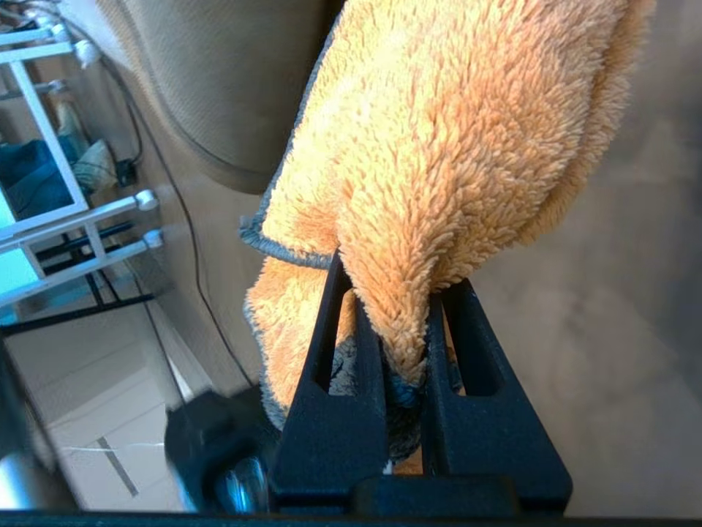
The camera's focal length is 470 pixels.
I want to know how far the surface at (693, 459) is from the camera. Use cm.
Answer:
Approximately 27.2 centimetres
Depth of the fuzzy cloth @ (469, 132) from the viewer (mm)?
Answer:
Approximately 90 millimetres
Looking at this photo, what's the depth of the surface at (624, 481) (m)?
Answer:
Approximately 0.321 metres
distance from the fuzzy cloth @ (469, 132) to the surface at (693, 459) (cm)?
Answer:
Approximately 29.2 centimetres
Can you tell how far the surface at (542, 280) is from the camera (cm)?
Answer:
Approximately 31.5 centimetres
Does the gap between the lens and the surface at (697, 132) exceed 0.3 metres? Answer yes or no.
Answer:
No
